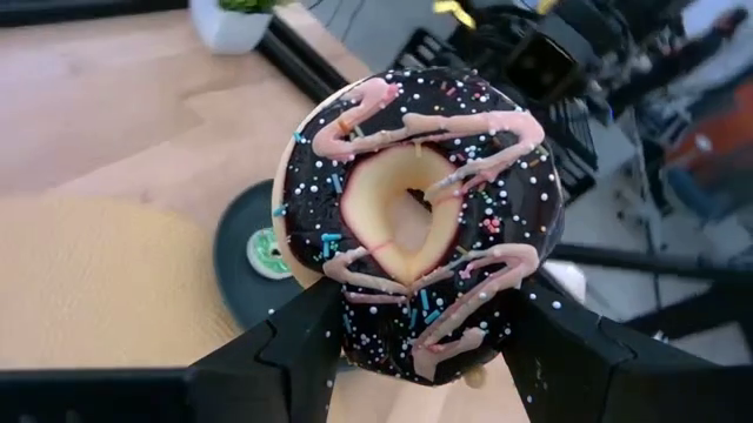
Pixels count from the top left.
The width across the donut seen at (419, 134) works out to 60mm.
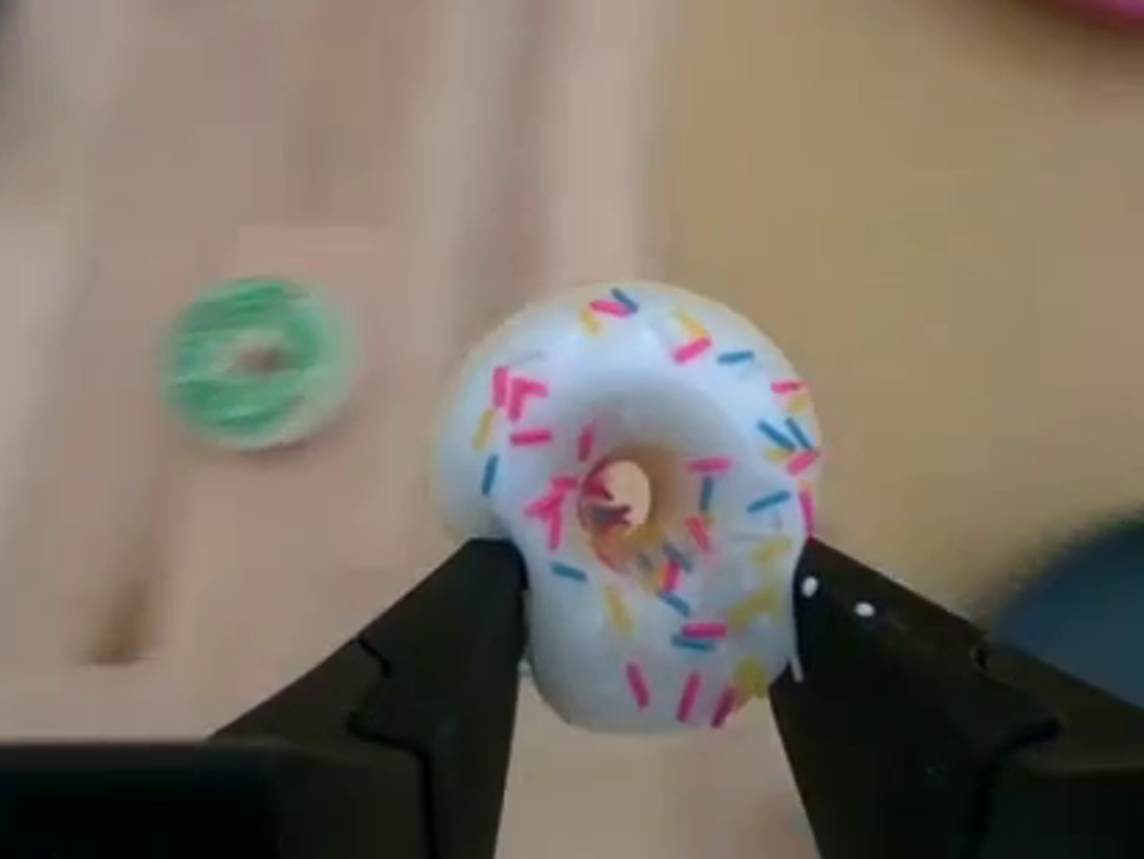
The width across the green donut seen at (261, 344) works out to 51mm.
